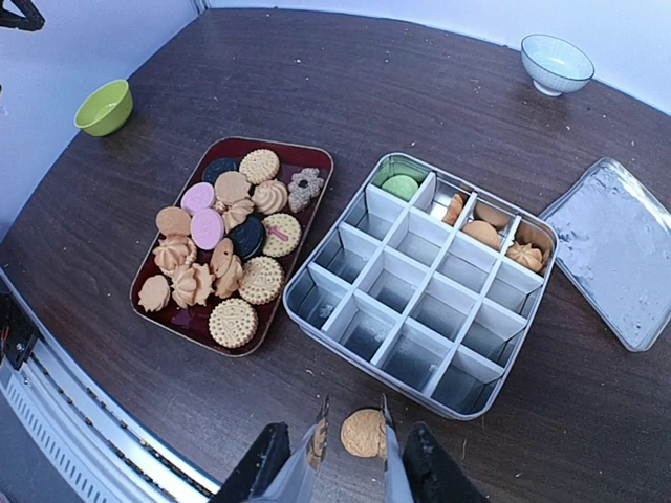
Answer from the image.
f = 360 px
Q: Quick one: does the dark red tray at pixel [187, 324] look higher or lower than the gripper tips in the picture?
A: Higher.
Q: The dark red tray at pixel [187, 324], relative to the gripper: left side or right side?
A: Left.
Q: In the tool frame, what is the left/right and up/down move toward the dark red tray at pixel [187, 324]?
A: Left by 15.6 centimetres, down by 11.4 centimetres.
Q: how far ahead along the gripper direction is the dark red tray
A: Roughly 20.8 centimetres.
